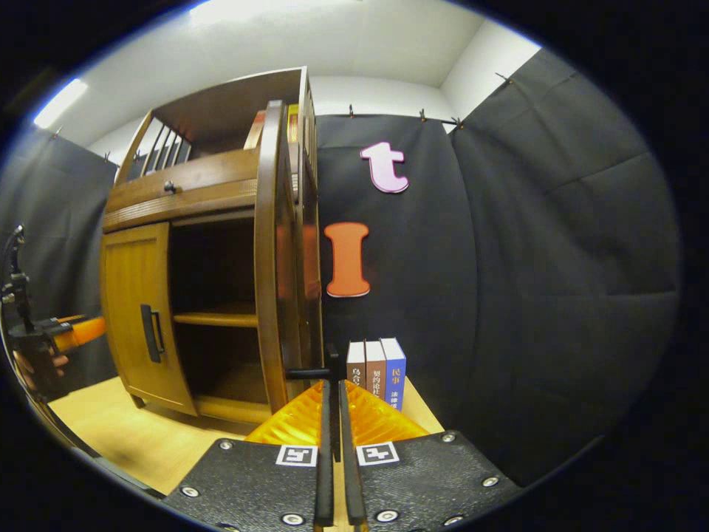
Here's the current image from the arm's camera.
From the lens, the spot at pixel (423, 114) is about 40.1 inches away.
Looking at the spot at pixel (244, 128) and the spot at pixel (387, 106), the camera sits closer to the spot at pixel (244, 128).
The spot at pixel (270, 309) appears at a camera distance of 4.5 inches.
